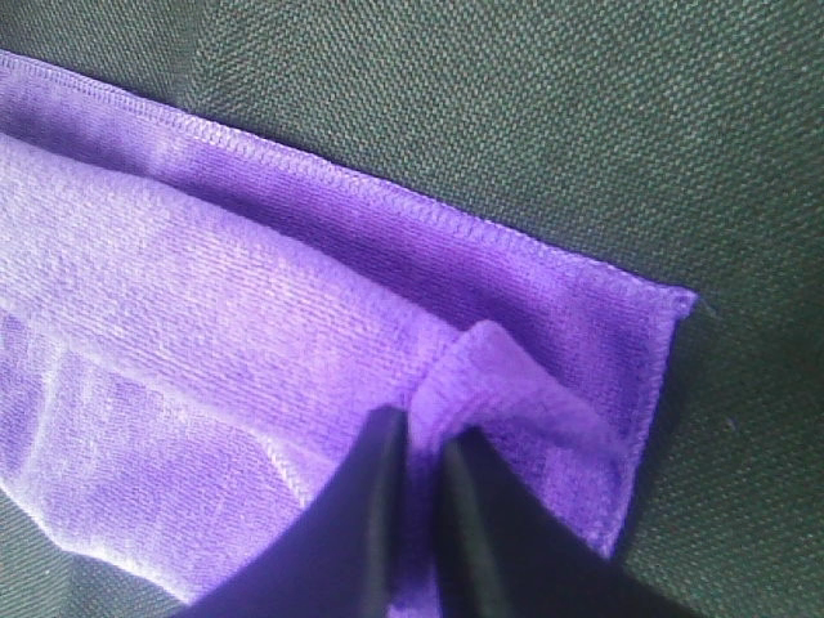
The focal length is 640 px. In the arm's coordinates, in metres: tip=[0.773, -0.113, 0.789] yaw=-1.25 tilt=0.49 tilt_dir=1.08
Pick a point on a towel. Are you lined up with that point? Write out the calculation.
Towel: pixel (219, 292)
Going straight down, the gripper lands at: (473, 404)
Error right in the image ~ -0.051 m
Error up in the image ~ 0.030 m
Image right, in the arm's axes = (cos(yaw), sin(yaw)) = (cos(-1.25), sin(-1.25)) = (0.315, -0.949)
Image up, in the arm's axes = (-sin(yaw), cos(yaw)) = (0.949, 0.315)
Move = error right * image right + error up * image up = -0.051 * (0.315, -0.949) + 0.030 * (0.949, 0.315) = (0.012, 0.058) m
Target = tip + move = (0.773, -0.113) + (0.012, 0.058) = (0.785, -0.055) m
Distance to move = sqrt(0.012**2 + 0.058**2) = 0.059 m
Lined up (within 0.02 m)? 0.059 >= 0.02, so no
